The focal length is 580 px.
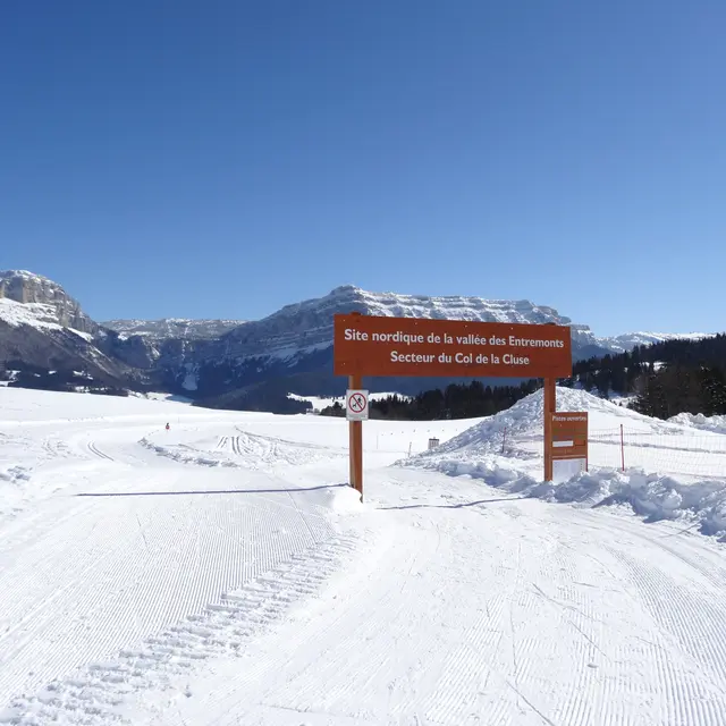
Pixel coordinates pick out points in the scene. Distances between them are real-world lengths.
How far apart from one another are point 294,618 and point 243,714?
1.57m

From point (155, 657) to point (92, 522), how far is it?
461 cm

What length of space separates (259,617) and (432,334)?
9559mm

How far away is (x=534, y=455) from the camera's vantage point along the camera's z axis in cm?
1930

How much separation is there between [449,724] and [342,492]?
7.87 meters

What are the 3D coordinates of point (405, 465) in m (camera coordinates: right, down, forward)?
(1.56, 3.75, 21.20)

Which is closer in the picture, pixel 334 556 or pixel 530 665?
pixel 530 665

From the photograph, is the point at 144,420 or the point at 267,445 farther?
the point at 144,420

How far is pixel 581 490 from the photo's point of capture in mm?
12383

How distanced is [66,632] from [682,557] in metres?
7.27

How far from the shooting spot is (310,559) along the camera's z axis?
6.95m

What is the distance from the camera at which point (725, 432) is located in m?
27.9

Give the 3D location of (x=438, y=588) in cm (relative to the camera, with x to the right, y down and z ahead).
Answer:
(82, 244, 628)

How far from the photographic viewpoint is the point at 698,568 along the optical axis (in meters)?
7.15

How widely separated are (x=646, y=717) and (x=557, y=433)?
36.0 feet

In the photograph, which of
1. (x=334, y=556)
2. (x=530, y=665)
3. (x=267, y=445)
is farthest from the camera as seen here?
(x=267, y=445)

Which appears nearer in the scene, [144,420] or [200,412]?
[144,420]

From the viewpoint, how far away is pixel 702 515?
9.52 metres

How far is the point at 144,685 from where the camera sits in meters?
3.95

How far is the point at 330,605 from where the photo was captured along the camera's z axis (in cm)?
561

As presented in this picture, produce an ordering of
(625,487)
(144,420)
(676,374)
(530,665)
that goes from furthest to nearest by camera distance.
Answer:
(676,374), (144,420), (625,487), (530,665)

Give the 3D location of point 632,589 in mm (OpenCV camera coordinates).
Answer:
(2967, 2492, 6387)

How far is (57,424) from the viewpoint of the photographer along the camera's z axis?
4572 centimetres
